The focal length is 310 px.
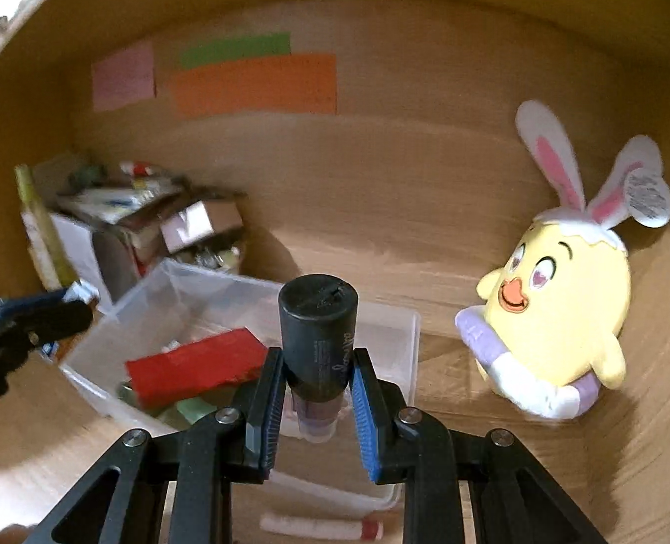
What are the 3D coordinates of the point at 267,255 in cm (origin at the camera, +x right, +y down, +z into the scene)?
(-8.8, -2.2, 39.3)

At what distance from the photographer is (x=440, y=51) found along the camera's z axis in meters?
0.219

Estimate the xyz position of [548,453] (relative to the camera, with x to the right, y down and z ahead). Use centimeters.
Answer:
(20.4, 16.6, 19.5)

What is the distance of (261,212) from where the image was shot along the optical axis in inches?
14.32

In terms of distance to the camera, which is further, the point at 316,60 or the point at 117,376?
the point at 316,60

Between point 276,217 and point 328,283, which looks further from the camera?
point 276,217

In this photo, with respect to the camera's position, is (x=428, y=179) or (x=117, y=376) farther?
(x=428, y=179)

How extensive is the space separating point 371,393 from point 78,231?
0.341 metres

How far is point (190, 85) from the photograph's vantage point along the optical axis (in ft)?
0.938

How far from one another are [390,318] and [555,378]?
0.150 metres

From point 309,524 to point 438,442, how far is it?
6.37 inches

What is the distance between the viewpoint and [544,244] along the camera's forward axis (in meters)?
0.207

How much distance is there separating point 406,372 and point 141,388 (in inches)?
7.77

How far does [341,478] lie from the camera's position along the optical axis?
19.5 centimetres

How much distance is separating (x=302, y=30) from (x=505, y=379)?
1.182ft

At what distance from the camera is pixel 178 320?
0.306 m

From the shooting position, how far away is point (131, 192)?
285mm

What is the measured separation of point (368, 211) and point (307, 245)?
8.8cm

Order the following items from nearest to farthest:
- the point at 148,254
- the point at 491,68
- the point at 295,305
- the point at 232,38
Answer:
1. the point at 295,305
2. the point at 491,68
3. the point at 232,38
4. the point at 148,254

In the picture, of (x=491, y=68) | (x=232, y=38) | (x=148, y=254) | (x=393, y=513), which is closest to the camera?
(x=393, y=513)

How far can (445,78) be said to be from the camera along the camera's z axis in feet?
0.768

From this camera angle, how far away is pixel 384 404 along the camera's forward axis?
0.082 meters

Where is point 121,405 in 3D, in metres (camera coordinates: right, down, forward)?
(-0.139, 0.087, 0.151)
